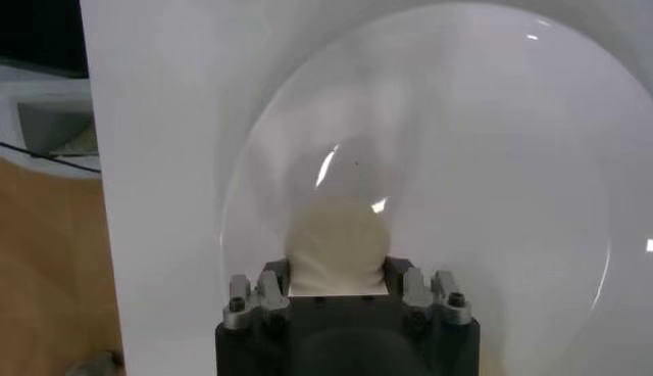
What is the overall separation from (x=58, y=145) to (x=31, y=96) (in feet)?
0.422

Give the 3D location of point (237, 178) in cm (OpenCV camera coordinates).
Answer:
(-6.0, -1.0, 22.2)

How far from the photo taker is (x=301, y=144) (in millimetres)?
231

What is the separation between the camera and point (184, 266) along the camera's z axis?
0.250 m

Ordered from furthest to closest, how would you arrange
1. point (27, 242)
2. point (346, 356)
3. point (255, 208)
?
1. point (27, 242)
2. point (255, 208)
3. point (346, 356)

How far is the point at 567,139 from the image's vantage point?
237mm

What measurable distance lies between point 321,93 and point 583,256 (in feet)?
0.739

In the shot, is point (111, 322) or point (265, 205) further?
point (111, 322)

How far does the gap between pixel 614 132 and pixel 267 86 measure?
24.3cm

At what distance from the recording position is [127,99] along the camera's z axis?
240 mm

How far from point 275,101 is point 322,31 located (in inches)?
2.63

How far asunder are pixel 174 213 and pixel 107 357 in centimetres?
107.5

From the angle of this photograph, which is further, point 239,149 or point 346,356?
point 239,149

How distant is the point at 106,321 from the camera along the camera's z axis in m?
1.023

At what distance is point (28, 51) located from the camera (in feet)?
1.979

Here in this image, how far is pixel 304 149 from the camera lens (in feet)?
0.762

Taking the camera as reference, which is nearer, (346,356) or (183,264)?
(346,356)

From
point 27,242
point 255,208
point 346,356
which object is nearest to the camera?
point 346,356

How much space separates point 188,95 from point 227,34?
0.169ft

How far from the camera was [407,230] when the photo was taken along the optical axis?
0.810 ft

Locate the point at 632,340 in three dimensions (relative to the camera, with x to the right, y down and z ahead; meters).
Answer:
(0.223, 0.108, 0.245)

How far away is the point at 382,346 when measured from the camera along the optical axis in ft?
0.422

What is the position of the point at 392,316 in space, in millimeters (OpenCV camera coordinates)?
(29, 55, 152)
